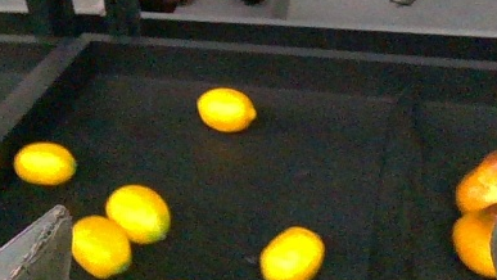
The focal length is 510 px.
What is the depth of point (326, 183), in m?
0.705
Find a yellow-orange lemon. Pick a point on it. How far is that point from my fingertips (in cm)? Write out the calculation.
Where the fingertips would meet: at (279, 228), depth ≈ 10.0 cm
Yellow-orange lemon: at (225, 109), depth ≈ 79.1 cm
Ahead = object depth - fingertip depth = 79.1 - 10.0 = 69.1 cm
Right of the fingertips ≈ -3.0 cm
Down from the fingertips ≈ -2.9 cm
Total distance = √(ahead² + right² + down²) = √(69.1² + (-3.0)² + (-2.9)²) = 69.2 cm
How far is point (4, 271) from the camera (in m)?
0.078
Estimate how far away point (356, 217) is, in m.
0.644
